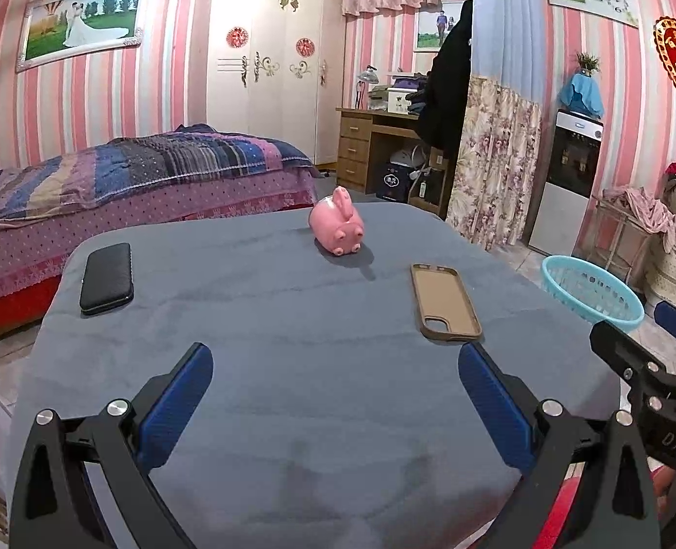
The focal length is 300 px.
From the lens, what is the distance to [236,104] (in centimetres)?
225.0

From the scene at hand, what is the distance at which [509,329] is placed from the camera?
0.331 metres

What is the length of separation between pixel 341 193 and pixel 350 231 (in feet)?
0.188

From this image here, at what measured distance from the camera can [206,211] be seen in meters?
1.151

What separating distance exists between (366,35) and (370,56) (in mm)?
278

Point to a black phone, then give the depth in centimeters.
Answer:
(107, 278), 32.3 centimeters

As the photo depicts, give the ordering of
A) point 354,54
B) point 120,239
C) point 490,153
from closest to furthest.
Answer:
point 120,239 < point 490,153 < point 354,54

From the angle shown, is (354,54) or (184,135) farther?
(354,54)

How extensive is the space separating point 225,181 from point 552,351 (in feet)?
4.041

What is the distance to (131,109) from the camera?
204.3 centimetres

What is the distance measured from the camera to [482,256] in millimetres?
496

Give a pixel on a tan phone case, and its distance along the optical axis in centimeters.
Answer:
(445,303), 36.6 centimeters

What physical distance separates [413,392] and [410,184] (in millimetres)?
2254

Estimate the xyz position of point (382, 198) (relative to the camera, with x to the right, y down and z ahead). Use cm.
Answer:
(38.2, -64.7, 248.5)

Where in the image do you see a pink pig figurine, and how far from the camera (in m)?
(338, 232), 0.431 m

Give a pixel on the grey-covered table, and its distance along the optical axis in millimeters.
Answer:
(285, 390), 246 millimeters

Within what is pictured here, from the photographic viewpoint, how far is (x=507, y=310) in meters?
0.365

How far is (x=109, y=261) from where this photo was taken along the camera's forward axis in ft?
1.163

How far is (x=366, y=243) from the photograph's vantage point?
1.638 feet

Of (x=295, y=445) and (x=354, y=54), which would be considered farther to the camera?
(x=354, y=54)

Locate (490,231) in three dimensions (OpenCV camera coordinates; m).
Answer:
(0.831, -0.227, 1.488)
